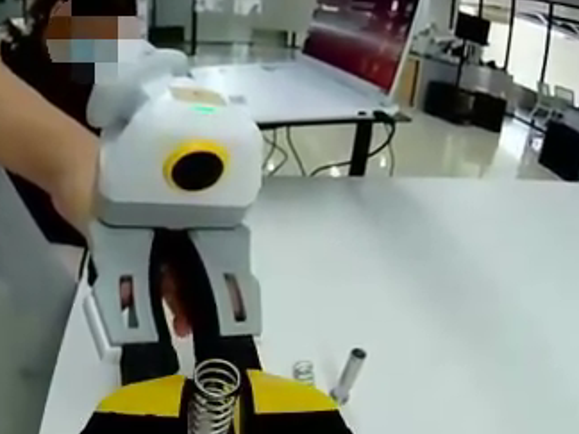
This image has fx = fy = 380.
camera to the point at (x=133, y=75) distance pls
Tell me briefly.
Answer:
The depth of the point at (x=133, y=75) is 14.6 centimeters.
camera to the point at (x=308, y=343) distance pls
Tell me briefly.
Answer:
The depth of the point at (x=308, y=343) is 33.0 centimeters.
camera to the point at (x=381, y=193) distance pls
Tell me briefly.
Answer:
The depth of the point at (x=381, y=193) is 63.2 centimeters.
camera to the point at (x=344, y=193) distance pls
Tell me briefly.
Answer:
The depth of the point at (x=344, y=193) is 61.5 centimeters.
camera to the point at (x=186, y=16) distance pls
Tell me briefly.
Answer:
The depth of the point at (x=186, y=16) is 510.8 centimeters.
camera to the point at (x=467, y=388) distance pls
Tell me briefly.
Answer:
The depth of the point at (x=467, y=388) is 29.7 centimeters.
